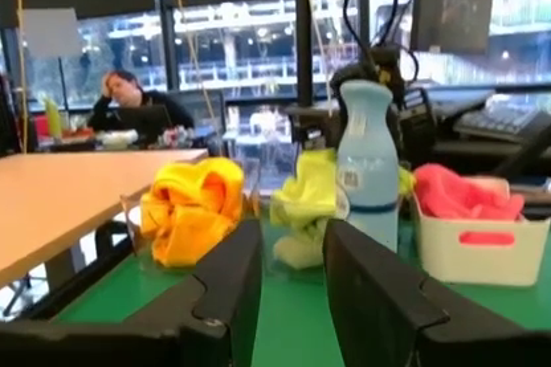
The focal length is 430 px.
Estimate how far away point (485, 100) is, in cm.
125.5
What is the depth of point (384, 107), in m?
0.379
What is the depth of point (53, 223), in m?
0.749
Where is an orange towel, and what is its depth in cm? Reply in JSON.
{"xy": [192, 202], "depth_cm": 58.2}
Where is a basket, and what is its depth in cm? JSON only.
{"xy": [474, 251], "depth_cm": 48.5}
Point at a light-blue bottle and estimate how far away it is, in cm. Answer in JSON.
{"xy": [366, 171], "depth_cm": 38.7}
